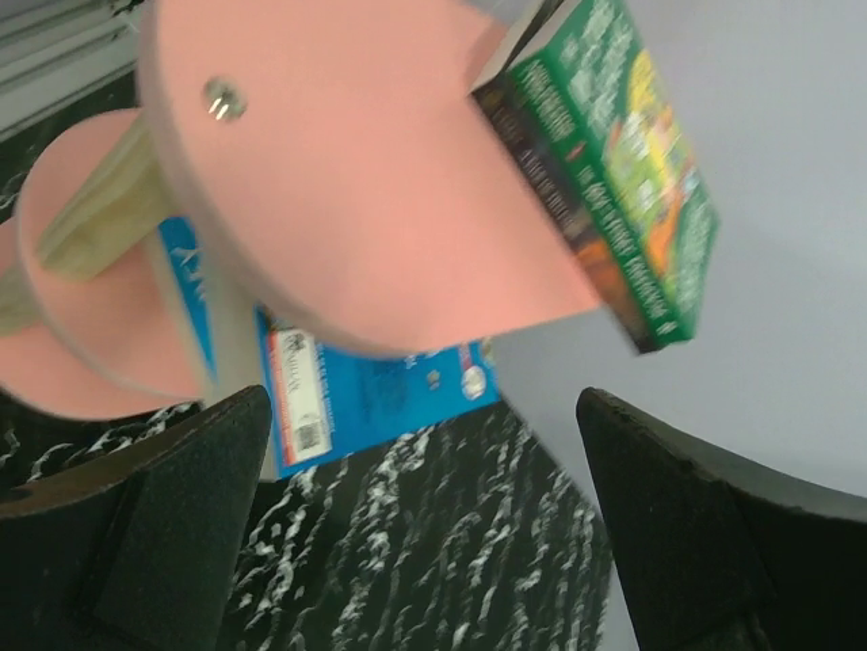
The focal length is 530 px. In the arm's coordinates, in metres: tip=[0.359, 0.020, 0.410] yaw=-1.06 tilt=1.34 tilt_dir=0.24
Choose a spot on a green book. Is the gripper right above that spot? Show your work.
Green book: pixel (573, 73)
Going straight down, the gripper lands at: (346, 414)
Error right in the picture ≈ 0.090 m
Error up in the picture ≈ 0.180 m
Picture right, in the arm's axes = (cos(yaw), sin(yaw)) = (cos(-1.06), sin(-1.06)) = (0.489, -0.872)
Picture up, in the arm's axes = (-sin(yaw), cos(yaw)) = (0.872, 0.489)
Move = error right × picture right + error up × picture up = 0.090 × (0.489, -0.872) + 0.180 × (0.872, 0.489) = (0.201, 0.010) m
Goal = tip + move = (0.359, 0.020) + (0.201, 0.010) = (0.560, 0.030) m
Length of the move = √(0.201² + 0.010²) = 0.201 m
Lined up (within 0.02 m)? 0.201 ≥ 0.02, so no
